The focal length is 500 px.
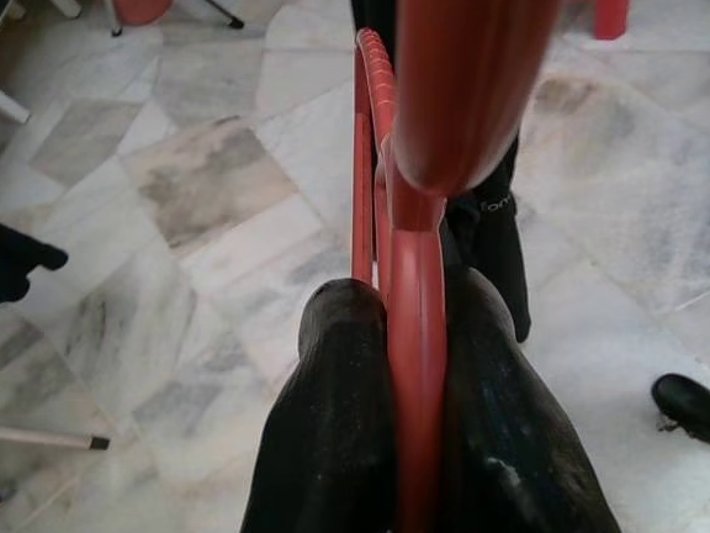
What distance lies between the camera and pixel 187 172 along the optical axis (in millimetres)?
1153

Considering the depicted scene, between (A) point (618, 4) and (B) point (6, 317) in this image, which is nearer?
(A) point (618, 4)

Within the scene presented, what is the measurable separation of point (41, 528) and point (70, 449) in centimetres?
14.1

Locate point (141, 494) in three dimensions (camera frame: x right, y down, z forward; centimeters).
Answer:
(-38.9, 41.5, 90.3)

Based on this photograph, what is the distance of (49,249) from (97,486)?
17.69 inches

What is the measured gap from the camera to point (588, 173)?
0.932 meters

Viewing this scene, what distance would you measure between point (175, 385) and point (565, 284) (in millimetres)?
750

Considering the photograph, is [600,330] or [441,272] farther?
[600,330]

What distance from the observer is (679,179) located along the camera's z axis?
877 mm

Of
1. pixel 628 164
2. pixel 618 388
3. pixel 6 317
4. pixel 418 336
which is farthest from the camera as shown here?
pixel 6 317

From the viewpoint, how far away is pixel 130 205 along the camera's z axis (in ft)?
3.819

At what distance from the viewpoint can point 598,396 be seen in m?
0.768

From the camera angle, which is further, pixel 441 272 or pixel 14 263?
pixel 14 263

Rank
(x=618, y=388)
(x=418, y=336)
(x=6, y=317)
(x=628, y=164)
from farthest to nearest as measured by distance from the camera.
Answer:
(x=6, y=317), (x=628, y=164), (x=618, y=388), (x=418, y=336)

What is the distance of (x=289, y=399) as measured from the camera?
2.48 inches

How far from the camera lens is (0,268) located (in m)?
0.862

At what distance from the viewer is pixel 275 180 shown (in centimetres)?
107.8

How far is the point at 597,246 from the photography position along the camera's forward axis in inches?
34.51

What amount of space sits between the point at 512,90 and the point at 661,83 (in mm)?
1124

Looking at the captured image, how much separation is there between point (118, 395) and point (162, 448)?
0.496 ft

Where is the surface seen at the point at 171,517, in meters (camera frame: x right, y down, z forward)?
(-0.323, 0.444, 0.875)

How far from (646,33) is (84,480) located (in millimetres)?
1426

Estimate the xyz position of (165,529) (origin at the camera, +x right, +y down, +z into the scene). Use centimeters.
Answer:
(-33.2, 46.3, 87.0)
